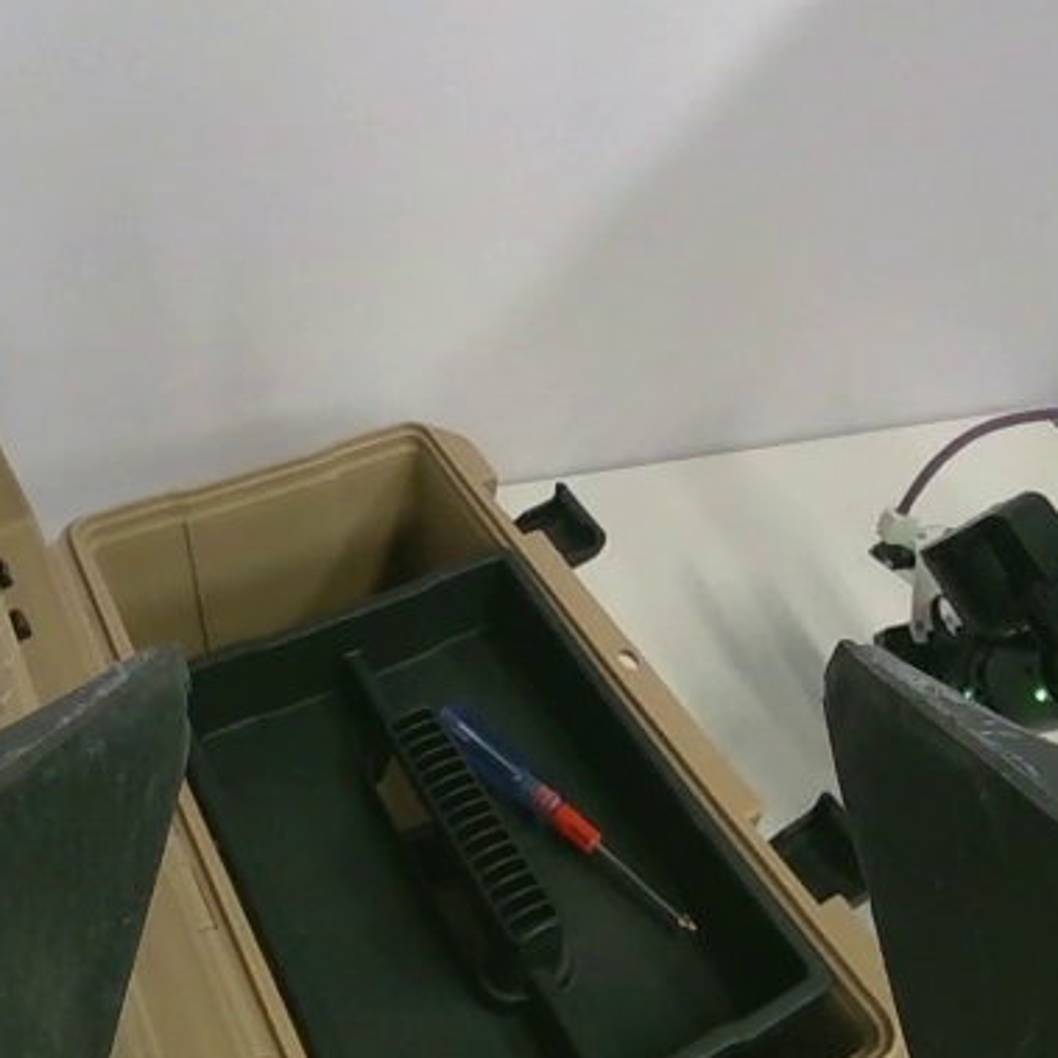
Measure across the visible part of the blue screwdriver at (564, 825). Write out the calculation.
Actual size ≈ 16.3 cm
Edge pixels: (438, 716), (687, 931)
Apparent size = √((687 − 438)² + (931 − 716)²) = 329 px
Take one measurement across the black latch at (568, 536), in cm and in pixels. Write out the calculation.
Actual size ≈ 4.9 cm
Edge pixels: (539, 502), (588, 560)
Apparent size = √((588 − 539)² + (560 − 502)²) = 76 px
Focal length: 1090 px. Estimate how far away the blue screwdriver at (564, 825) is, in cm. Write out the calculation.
Depth = focal length × actual size ÷ apparent size = 1090 × 16.3 ÷ 329 = 54.0 cm
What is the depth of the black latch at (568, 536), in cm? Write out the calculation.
Depth = focal length × actual size ÷ apparent size = 1090 × 4.9 ÷ 76 = 70.3 cm
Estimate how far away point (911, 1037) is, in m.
0.12
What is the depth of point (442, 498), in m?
0.67
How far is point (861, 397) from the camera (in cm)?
97.5
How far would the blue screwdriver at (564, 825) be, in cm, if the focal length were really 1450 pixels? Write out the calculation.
Depth = focal length × actual size ÷ apparent size = 1450 × 16.3 ÷ 329 = 71.8 cm
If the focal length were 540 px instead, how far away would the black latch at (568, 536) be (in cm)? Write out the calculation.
Depth = focal length × actual size ÷ apparent size = 540 × 4.9 ÷ 76 = 34.8 cm
